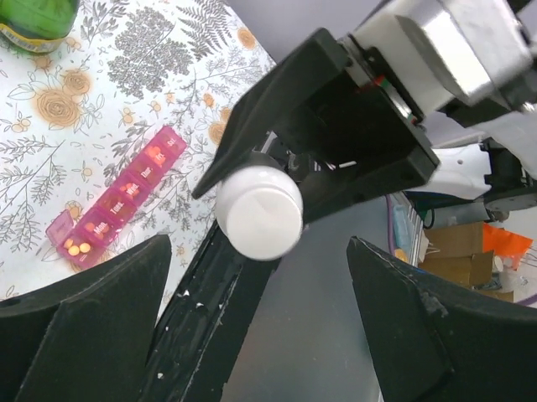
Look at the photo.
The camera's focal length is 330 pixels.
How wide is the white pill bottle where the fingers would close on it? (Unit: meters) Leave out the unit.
0.052
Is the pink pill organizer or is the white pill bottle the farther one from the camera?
pink pill organizer
